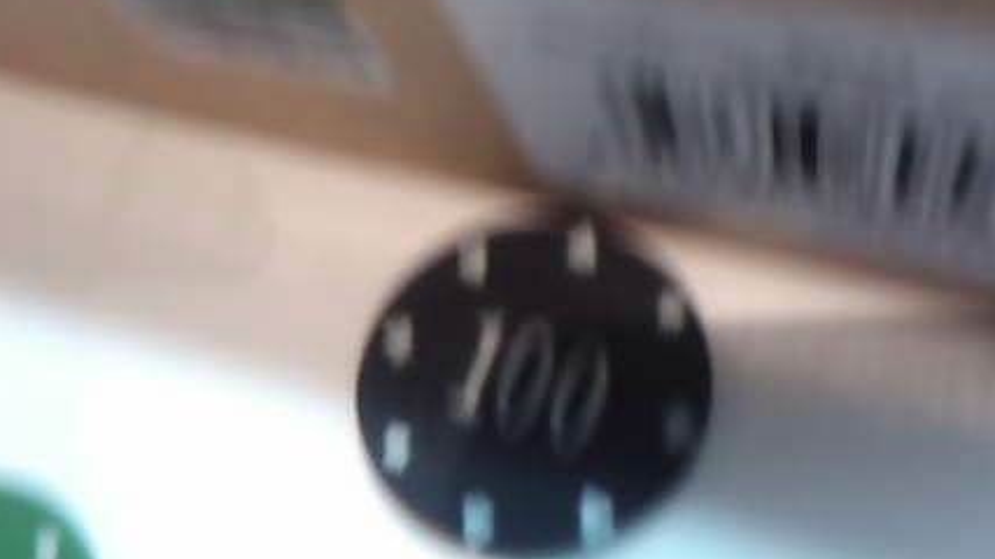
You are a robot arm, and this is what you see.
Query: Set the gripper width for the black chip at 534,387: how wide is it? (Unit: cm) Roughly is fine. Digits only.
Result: 4
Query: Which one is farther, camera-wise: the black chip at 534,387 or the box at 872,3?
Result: black chip
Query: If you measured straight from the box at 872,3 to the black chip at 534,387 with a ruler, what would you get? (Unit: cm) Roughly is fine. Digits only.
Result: 6
